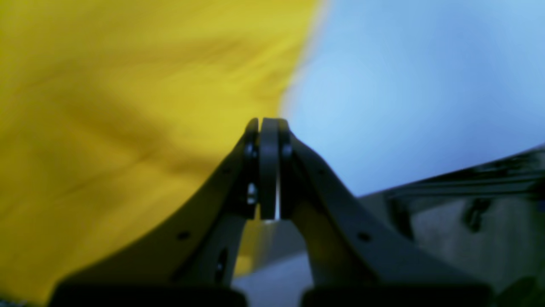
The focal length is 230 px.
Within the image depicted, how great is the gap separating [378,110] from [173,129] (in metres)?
0.194

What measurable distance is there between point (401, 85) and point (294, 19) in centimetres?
13.4

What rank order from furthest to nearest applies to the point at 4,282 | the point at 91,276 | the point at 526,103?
the point at 526,103, the point at 4,282, the point at 91,276

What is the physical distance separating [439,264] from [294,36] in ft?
0.711

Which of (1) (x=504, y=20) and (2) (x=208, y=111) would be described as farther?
(1) (x=504, y=20)

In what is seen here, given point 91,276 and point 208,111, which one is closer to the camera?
point 91,276

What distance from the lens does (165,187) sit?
164 millimetres

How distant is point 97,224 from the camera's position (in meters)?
0.148

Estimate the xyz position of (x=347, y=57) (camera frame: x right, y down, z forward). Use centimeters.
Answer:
(7.5, -9.8, 23.6)

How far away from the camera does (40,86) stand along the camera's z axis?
0.150 m

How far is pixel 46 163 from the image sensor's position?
0.475 feet

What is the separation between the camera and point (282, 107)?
0.668ft

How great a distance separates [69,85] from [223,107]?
103 mm

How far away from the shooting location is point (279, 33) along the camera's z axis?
215 millimetres

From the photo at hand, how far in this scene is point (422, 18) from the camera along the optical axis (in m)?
0.277

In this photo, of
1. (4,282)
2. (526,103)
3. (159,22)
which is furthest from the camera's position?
(526,103)

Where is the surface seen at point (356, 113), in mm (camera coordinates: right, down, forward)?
(81, -40, 229)

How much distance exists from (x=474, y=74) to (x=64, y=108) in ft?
1.396

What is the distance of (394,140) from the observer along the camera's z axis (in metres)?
0.238

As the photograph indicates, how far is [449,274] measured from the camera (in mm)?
48

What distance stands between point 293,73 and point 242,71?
47 mm

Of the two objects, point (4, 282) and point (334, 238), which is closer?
point (334, 238)

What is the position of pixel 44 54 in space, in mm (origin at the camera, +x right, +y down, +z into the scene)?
(-154, -66, 154)
